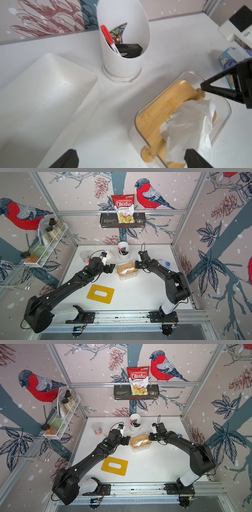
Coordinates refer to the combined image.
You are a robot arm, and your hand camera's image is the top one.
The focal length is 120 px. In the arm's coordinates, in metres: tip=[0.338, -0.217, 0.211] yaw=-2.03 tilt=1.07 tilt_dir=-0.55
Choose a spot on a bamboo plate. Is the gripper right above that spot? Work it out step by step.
Bamboo plate: pixel (156, 110)
Going straight down, the gripper lands at: (117, 166)
Error right in the picture ≈ 0.064 m
Error up in the picture ≈ 0.082 m
Picture right, in the arm's axes = (cos(yaw), sin(yaw)) = (cos(-2.03), sin(-2.03)) = (-0.443, -0.896)
Picture up, in the arm's axes = (-sin(yaw), cos(yaw)) = (0.896, -0.443)
Move = error right × picture right + error up × picture up = 0.064 × (-0.443, -0.896) + 0.082 × (0.896, -0.443) = (0.045, -0.094) m
New position = tip + move = (0.338, -0.217) + (0.045, -0.094) = (0.383, -0.311) m
Length of the move = √(0.045² + (-0.094)²) = 0.104 m
Lined up (within 0.02 m)? 0.104 ≥ 0.02, so no
